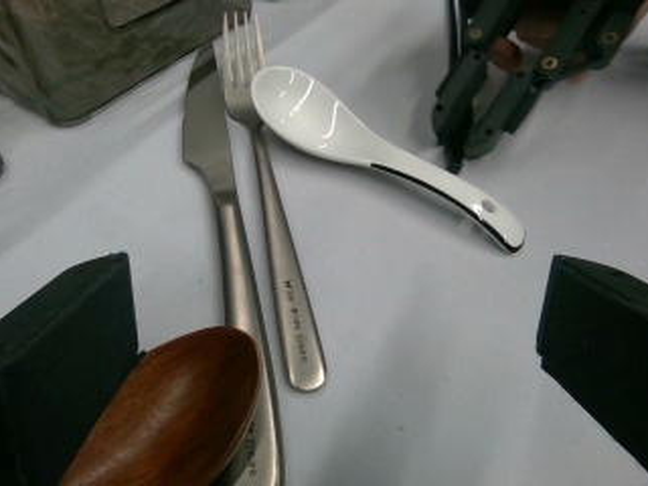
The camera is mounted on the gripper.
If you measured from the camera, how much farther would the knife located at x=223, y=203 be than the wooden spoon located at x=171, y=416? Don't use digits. seven centimetres
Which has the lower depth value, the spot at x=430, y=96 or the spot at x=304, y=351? the spot at x=304, y=351
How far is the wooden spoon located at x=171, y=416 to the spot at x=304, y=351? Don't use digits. five centimetres
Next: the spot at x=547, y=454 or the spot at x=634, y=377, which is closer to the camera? the spot at x=634, y=377
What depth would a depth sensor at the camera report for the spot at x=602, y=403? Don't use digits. seven centimetres
